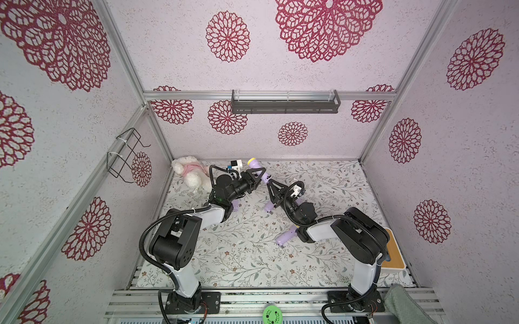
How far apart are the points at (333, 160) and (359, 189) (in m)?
0.238
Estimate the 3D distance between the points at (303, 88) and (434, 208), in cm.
73.6
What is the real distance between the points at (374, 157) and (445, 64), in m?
0.547
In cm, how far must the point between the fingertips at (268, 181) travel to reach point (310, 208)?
20.8
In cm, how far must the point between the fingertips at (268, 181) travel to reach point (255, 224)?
25.7
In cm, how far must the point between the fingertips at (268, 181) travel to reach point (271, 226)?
25.9
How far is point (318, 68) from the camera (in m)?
0.869
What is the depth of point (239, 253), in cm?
87.6
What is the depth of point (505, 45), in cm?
55.2
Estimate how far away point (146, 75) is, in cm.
88.4
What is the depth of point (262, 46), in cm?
80.0
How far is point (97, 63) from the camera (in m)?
0.700
